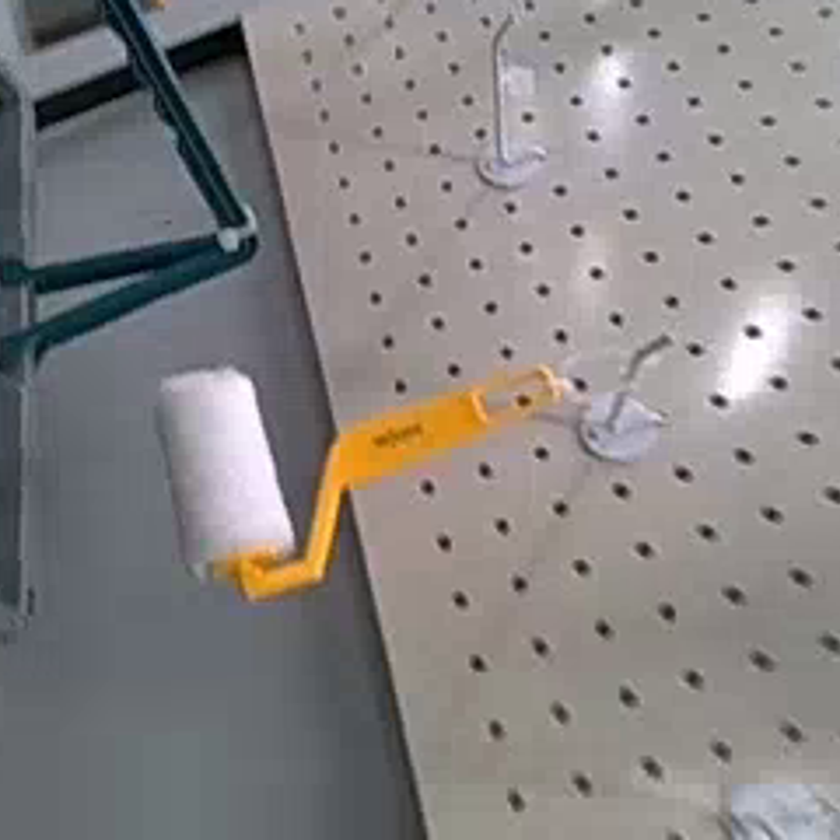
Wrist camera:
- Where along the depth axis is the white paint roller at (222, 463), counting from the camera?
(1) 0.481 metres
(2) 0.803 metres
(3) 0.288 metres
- (3)
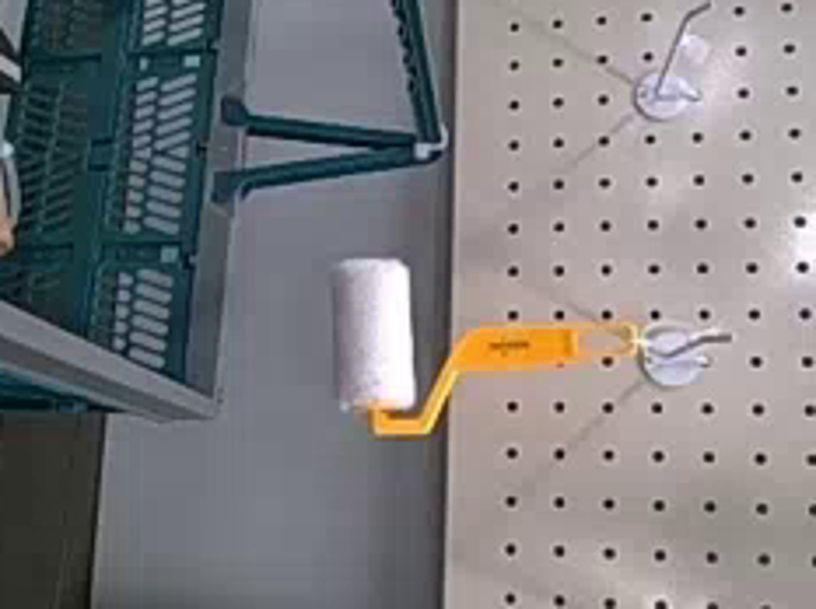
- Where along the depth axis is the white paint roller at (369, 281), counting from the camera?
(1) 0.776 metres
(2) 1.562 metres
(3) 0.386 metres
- (3)
